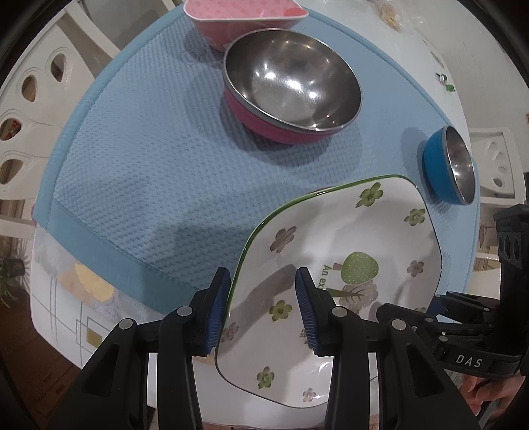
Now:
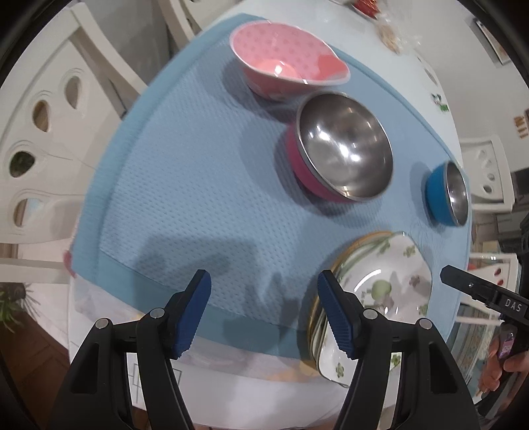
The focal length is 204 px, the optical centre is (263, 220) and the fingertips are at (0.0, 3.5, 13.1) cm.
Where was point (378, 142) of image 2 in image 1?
[340, 75]
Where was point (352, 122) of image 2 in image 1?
[307, 57]
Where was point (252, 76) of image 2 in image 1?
[201, 28]
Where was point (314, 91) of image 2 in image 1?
[257, 28]
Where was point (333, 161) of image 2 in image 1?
[285, 100]
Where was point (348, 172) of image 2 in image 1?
[304, 110]
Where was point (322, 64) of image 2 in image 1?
[285, 13]
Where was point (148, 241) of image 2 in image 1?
[90, 187]
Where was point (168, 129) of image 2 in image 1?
[123, 86]
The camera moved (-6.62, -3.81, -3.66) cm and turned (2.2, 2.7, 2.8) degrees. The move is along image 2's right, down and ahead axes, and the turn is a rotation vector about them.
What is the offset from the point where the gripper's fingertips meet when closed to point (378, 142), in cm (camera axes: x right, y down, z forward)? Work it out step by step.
In image 1: (340, 75)
Lens distortion: too large to triangulate
Depth by eye ≈ 18.7 cm
Right of the camera ≈ 12.8 cm
Down from the camera ≈ -8.7 cm
Offset = (right, down, depth) - fingertips = (12.8, -8.7, 18.7) - (0.0, 3.5, 13.1) = (12.8, -12.2, 5.6) cm
Is that point where the fingertips would close? no
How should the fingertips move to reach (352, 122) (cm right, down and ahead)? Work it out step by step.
In image 1: (307, 57)
Lens distortion: too large to triangulate
Depth by eye ≈ 19.0 cm
Right of the camera ≈ 9.8 cm
Down from the camera ≈ -10.9 cm
Offset = (right, down, depth) - fingertips = (9.8, -10.9, 19.0) - (0.0, 3.5, 13.1) = (9.8, -14.4, 5.9) cm
Is that point where the fingertips would close? no
